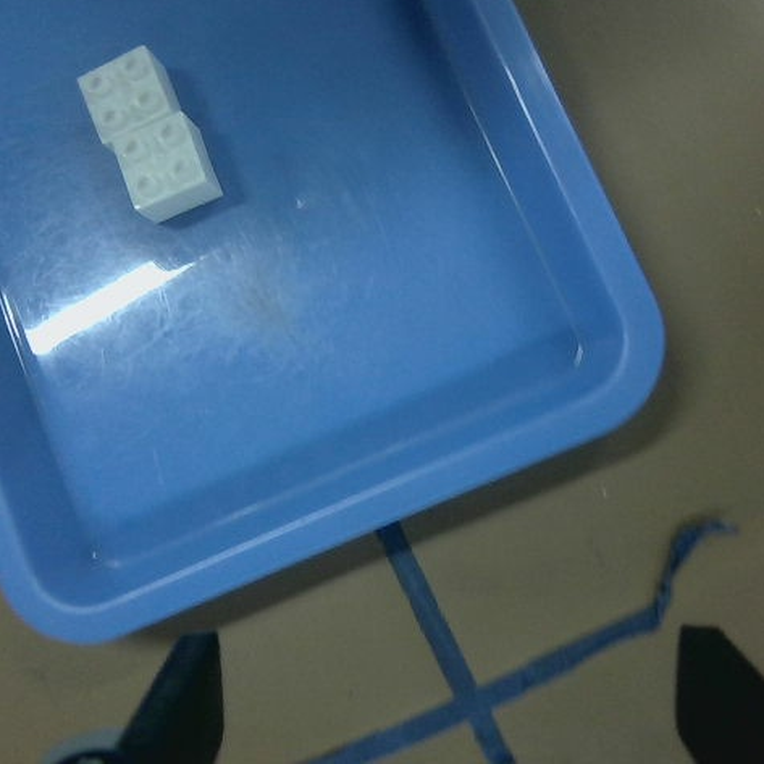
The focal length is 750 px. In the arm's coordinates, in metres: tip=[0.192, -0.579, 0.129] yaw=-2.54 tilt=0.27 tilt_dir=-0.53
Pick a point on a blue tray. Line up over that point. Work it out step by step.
Blue tray: at (406, 312)
Going straight down, the gripper lands at: (463, 577)
Gap right in the image: about -0.021 m
Gap up in the image: about 0.105 m
Image right, in the arm's axes = (cos(yaw), sin(yaw)) = (cos(-2.54), sin(-2.54)) = (-0.824, -0.566)
Image up, in the arm's axes = (-sin(yaw), cos(yaw)) = (0.566, -0.824)
Move = gap right * image right + gap up * image up = -0.021 * (-0.824, -0.566) + 0.105 * (0.566, -0.824) = (0.077, -0.075) m
Goal = tip + move = (0.192, -0.579) + (0.077, -0.075) = (0.269, -0.654) m
Distance to move = sqrt(0.077^2 + (-0.075)^2) = 0.107 m
Lined up before moving (within 0.02 m)? 0.107 >= 0.02, so no
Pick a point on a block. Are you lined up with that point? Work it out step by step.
Block: at (162, 157)
Going straight down, the gripper lands at: (463, 577)
Gap right in the image: about -0.117 m
Gap up in the image: about 0.169 m
Image right, in the arm's axes = (cos(yaw), sin(yaw)) = (cos(-2.54), sin(-2.54)) = (-0.824, -0.566)
Image up, in the arm's axes = (-sin(yaw), cos(yaw)) = (0.566, -0.824)
Move = gap right * image right + gap up * image up = -0.117 * (-0.824, -0.566) + 0.169 * (0.566, -0.824) = (0.192, -0.073) m
Goal = tip + move = (0.192, -0.579) + (0.192, -0.073) = (0.384, -0.652) m
Distance to move = sqrt(0.192^2 + (-0.073)^2) = 0.205 m
Lined up (within 0.02 m)? 0.205 >= 0.02, so no
